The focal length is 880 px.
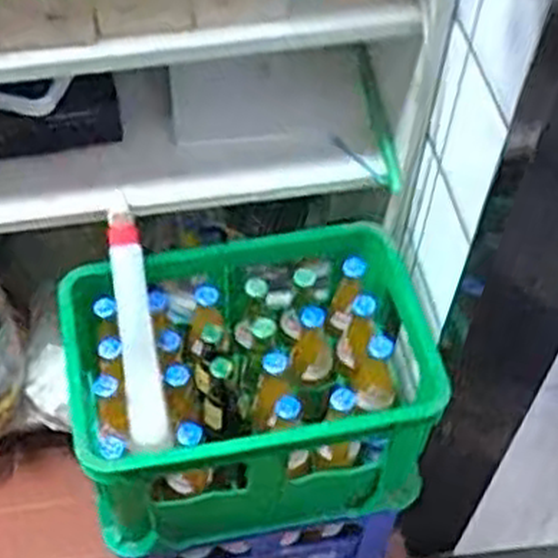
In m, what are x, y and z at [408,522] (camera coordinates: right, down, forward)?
(0.218, 0.414, 1.475)

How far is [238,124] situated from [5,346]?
48.0 centimetres

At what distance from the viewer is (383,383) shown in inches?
44.12

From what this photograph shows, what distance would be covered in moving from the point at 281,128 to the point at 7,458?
2.352ft

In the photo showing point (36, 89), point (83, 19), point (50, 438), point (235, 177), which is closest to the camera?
point (83, 19)

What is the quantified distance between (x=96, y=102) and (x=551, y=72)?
0.530m

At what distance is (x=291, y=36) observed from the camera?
89.6 cm

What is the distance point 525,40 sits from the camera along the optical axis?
81.9 centimetres

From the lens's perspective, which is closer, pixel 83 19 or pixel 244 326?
pixel 83 19

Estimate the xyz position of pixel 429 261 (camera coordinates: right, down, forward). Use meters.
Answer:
(0.183, -0.018, 1.106)

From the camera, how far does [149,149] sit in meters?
1.107

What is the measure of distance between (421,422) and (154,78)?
515 millimetres

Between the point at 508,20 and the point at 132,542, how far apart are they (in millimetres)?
718

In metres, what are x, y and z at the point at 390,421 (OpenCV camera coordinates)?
(0.121, 0.155, 0.957)

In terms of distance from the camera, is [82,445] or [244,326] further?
[244,326]

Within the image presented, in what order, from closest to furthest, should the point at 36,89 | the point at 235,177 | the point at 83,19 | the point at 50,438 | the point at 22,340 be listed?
the point at 83,19 → the point at 36,89 → the point at 235,177 → the point at 22,340 → the point at 50,438

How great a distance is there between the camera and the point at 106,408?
104.7 cm

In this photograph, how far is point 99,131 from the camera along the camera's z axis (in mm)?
1109

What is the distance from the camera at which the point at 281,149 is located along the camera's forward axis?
3.830ft

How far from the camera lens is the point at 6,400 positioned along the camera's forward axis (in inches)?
51.35

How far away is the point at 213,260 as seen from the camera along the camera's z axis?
113.6 centimetres

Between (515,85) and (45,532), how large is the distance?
0.957 meters

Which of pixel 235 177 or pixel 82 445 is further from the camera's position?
pixel 235 177
